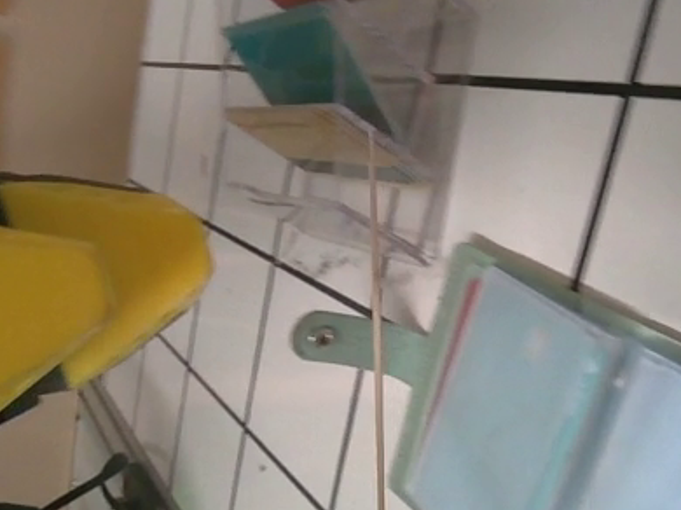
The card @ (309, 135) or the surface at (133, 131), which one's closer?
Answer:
the card @ (309, 135)
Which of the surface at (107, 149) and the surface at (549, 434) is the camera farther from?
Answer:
the surface at (107, 149)
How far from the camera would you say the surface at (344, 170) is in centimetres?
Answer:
29.4 cm
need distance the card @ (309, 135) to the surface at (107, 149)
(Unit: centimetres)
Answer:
46.8 cm
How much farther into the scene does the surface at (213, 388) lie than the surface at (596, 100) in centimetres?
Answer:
23.0 cm
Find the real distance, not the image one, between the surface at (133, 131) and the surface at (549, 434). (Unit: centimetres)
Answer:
52.2 cm
